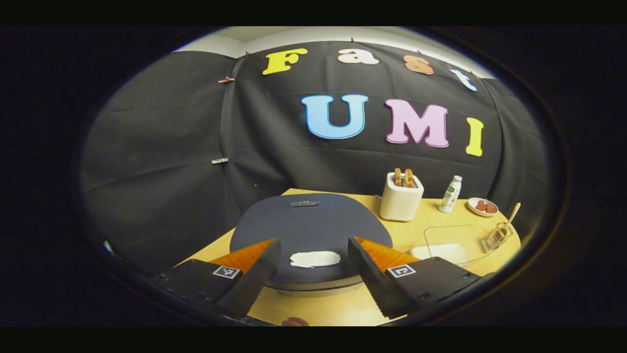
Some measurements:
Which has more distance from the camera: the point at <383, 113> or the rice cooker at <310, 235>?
point at <383, 113>
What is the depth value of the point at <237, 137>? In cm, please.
85.5
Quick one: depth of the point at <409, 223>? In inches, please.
17.8
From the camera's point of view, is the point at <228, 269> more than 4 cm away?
Yes
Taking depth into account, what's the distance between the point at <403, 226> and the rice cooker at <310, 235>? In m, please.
0.397
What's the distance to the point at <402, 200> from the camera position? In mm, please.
451
